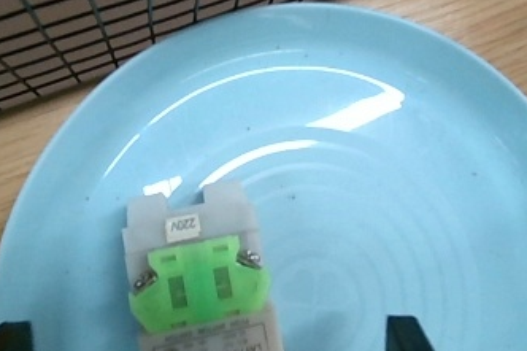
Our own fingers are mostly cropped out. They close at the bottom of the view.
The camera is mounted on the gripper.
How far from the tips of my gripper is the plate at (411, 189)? About 8.4 cm.
